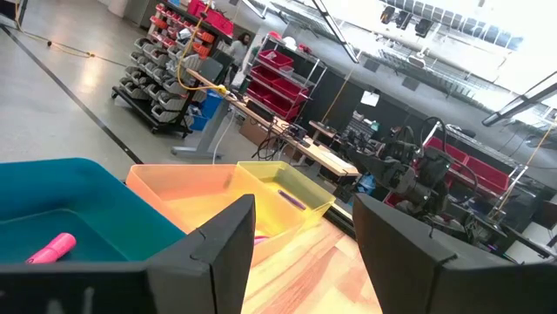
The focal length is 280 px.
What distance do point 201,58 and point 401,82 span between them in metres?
3.584

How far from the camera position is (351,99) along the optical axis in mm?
5011

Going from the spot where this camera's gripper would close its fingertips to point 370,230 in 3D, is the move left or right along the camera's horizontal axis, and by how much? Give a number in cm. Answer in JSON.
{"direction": "right", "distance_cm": 1.8}

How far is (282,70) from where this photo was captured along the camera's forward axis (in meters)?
5.257

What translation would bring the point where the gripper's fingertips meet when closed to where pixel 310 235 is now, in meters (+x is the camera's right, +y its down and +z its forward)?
(0.055, 0.148, 0.517)

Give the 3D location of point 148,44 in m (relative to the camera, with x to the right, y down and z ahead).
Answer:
(-1.435, -1.238, 3.029)

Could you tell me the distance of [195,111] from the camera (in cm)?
334.6

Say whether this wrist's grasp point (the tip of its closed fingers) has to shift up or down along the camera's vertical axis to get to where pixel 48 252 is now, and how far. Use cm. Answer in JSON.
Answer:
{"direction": "down", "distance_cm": 6.6}

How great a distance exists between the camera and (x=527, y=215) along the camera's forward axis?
3427mm

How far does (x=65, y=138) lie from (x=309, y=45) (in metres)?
4.500

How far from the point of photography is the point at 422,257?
0.208 ft

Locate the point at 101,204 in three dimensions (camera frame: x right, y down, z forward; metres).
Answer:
(-0.213, 0.053, 0.332)

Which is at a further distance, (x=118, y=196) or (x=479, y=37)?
(x=479, y=37)

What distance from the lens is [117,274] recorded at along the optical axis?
34mm

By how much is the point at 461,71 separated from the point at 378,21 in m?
1.533

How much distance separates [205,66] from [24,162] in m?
2.663

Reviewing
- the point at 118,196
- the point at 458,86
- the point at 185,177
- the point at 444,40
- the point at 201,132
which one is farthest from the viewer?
the point at 458,86

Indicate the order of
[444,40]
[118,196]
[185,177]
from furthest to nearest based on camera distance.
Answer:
[444,40]
[185,177]
[118,196]

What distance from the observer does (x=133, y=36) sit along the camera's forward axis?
17.992 ft

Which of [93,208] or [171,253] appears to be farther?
[93,208]

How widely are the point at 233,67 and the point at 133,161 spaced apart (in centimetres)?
128.0

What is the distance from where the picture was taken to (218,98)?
3.500 meters

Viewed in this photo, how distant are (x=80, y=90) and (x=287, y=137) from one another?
2.406 m

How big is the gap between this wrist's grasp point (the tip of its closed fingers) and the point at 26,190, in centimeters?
32.5

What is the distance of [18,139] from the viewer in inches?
71.82

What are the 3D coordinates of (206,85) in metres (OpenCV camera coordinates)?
(-0.681, -0.682, 2.583)
